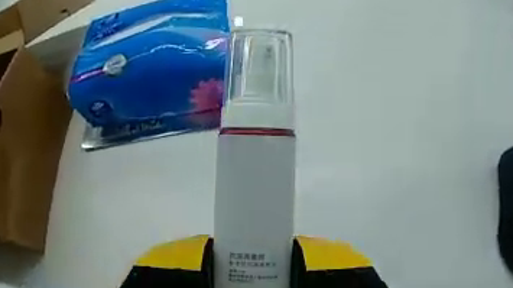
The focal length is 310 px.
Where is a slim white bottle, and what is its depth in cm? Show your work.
Location: (256, 145)
Opposite edges: (215, 183), (293, 186)
Size in the image = √((293 − 215)² + (186 − 183)²) = 78 px
Actual size ≈ 2.7 cm
Depth = focal length × actual size ÷ size in the image = 310 × 2.7 ÷ 78 = 10.7 cm
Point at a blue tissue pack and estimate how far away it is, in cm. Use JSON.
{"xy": [148, 77], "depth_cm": 20.1}
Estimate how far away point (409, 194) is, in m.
0.170
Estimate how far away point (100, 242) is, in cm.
18.6
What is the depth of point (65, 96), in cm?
25.8
